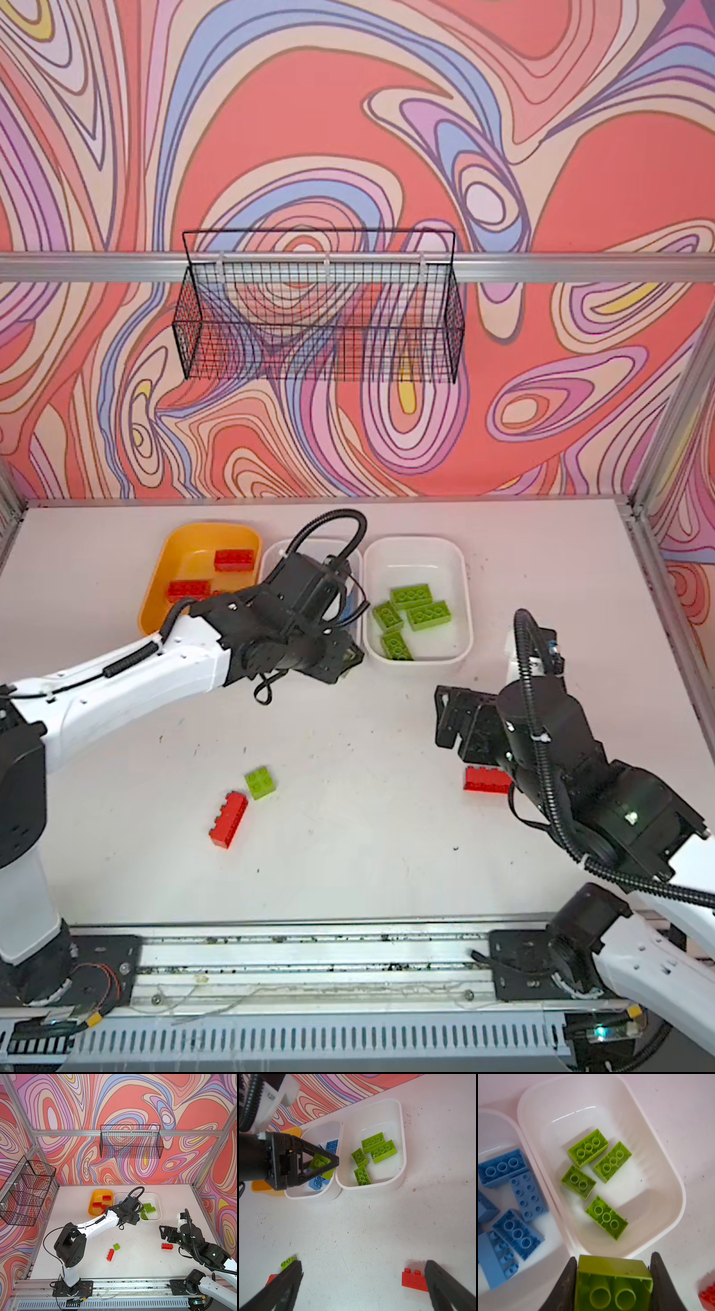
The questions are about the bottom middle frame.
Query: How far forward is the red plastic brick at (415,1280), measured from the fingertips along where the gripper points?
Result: 66 millimeters or so.
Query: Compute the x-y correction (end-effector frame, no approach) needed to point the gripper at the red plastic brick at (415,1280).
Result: That's 86 millimeters right and 125 millimeters down.
